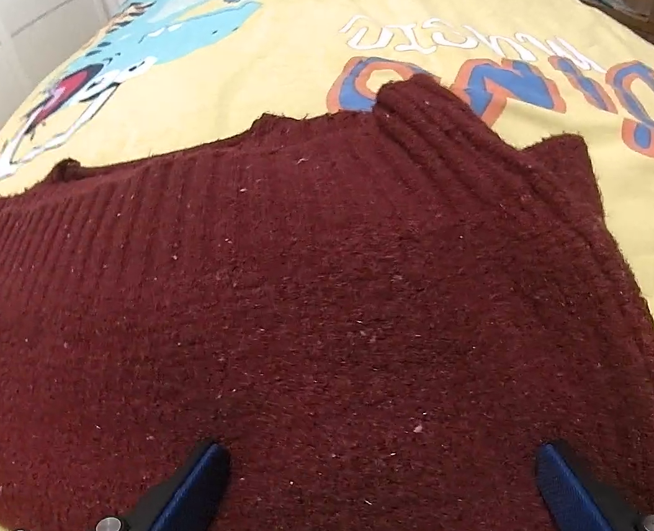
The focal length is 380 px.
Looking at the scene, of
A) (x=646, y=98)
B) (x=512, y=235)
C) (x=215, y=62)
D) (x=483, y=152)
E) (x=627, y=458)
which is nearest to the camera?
(x=627, y=458)

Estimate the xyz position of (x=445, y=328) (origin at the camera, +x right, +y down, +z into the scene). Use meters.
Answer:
(0.035, 0.018, 0.109)

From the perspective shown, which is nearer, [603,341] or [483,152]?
[603,341]

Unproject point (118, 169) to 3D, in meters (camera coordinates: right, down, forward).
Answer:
(-0.146, -0.072, 0.234)

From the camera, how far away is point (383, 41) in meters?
0.320

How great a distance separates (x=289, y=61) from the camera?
12.40 inches

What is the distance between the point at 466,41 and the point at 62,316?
381 mm

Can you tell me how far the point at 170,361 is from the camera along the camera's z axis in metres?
0.115

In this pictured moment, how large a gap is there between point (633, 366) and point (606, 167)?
0.485 feet

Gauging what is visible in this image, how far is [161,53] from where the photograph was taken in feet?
1.482

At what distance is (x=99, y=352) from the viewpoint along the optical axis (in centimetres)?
12.2

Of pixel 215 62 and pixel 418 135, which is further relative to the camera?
pixel 215 62

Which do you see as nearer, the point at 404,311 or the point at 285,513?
the point at 285,513

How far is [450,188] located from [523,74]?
20.8cm

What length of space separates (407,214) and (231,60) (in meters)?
0.318

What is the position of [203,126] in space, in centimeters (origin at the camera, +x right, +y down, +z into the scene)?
(-9.2, -10.4, 26.0)

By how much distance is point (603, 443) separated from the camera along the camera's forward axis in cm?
8.0

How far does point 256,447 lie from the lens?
97mm

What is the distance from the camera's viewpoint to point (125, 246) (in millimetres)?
152

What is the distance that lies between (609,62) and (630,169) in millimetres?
251

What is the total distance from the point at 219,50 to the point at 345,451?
44.3 cm

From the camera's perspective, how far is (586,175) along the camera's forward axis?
0.135m

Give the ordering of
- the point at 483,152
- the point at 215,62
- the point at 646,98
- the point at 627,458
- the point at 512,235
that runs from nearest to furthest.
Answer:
the point at 627,458, the point at 512,235, the point at 483,152, the point at 646,98, the point at 215,62
